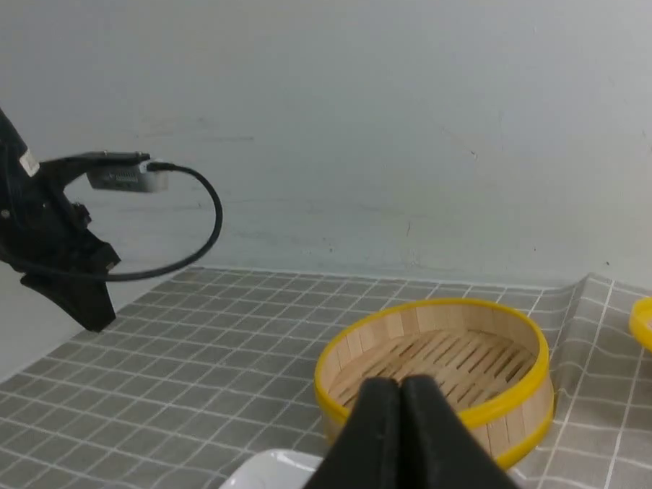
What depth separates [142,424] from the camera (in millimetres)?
728

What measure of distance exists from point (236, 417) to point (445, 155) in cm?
39.6

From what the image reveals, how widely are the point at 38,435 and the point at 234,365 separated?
22.4 cm

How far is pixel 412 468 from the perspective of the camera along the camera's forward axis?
0.091 m

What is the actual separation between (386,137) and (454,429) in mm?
766

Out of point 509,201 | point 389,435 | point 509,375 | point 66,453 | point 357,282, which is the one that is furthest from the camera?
point 357,282

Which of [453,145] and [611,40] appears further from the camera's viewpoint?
[453,145]

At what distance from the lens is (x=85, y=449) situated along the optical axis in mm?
707

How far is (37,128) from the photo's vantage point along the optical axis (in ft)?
3.828

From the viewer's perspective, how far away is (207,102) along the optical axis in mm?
964

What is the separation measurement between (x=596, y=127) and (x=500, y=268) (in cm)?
22.2

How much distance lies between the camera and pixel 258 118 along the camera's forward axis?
36.66 inches

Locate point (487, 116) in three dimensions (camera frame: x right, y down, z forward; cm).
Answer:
(18.8, -14.9, 75.7)

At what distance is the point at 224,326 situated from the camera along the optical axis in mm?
910

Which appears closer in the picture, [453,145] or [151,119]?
[453,145]

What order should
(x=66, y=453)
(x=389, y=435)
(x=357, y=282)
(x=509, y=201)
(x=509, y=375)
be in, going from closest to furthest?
(x=389, y=435)
(x=509, y=375)
(x=66, y=453)
(x=509, y=201)
(x=357, y=282)

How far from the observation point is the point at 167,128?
40.46 inches

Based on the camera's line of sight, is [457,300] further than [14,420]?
No

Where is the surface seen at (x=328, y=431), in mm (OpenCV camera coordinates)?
(2, 173, 606)

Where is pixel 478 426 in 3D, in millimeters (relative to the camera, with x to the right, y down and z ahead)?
(123, 148, 522)

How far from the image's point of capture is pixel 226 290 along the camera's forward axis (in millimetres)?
1023

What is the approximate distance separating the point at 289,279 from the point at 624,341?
50.2 cm

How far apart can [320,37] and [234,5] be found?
12.9 cm
